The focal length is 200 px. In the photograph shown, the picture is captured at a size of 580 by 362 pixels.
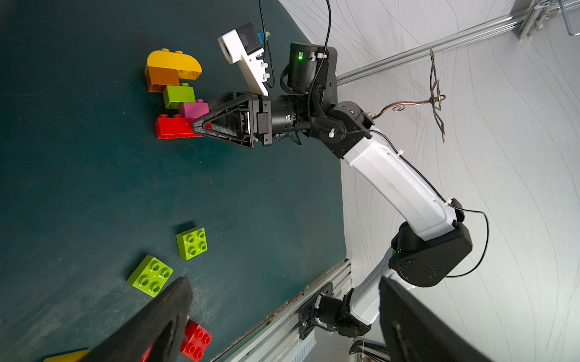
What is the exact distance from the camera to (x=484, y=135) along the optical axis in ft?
2.07

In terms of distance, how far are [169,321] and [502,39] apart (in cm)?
101.7

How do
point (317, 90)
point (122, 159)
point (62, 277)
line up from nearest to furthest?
point (62, 277)
point (122, 159)
point (317, 90)

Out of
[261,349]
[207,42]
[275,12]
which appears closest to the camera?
[207,42]

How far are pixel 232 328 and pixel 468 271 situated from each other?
690mm

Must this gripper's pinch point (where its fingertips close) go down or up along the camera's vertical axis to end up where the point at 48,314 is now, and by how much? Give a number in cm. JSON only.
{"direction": "down", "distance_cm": 6.5}

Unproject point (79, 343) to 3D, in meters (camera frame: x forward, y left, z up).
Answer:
(0.194, 0.199, -0.151)

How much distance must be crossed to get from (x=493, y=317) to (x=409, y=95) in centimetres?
70.0

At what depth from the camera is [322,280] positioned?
0.60m

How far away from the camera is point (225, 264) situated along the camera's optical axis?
0.34 metres

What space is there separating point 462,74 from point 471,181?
335 mm

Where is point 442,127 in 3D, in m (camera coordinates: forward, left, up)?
(0.636, -0.487, 0.140)

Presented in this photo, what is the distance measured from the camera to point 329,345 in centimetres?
59.9

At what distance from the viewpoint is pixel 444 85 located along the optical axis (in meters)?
0.70

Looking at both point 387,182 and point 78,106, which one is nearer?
point 78,106

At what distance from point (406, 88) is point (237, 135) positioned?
767 mm

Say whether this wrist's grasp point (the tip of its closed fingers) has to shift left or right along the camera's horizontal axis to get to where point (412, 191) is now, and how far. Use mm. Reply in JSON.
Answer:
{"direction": "right", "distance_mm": 180}

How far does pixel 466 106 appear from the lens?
662 millimetres

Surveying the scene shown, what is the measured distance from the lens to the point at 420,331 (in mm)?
67

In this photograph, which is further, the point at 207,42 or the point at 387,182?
the point at 207,42

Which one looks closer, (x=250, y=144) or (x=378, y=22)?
(x=250, y=144)

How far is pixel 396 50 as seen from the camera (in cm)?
74.4

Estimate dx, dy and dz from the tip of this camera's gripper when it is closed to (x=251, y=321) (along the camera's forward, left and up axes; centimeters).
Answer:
(27.8, 6.6, -20.1)

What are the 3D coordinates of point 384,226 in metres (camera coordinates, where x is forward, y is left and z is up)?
(0.753, -0.362, -0.176)

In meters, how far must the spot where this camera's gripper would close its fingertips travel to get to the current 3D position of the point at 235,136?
0.21

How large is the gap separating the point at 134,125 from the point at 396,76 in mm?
874

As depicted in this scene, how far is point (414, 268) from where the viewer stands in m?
0.32
